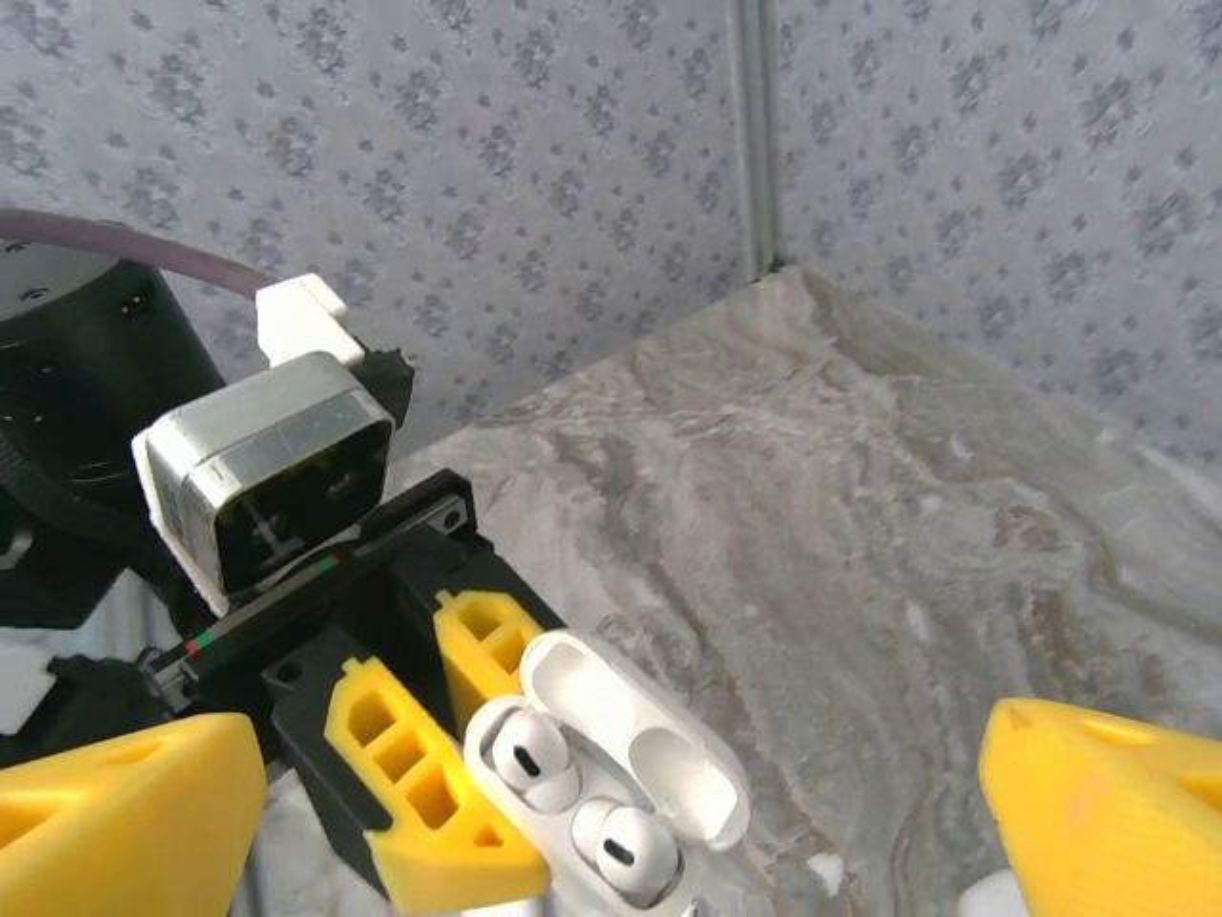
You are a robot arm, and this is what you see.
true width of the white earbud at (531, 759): 1.5cm
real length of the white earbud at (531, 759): 2.2cm
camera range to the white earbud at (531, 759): 15.6cm
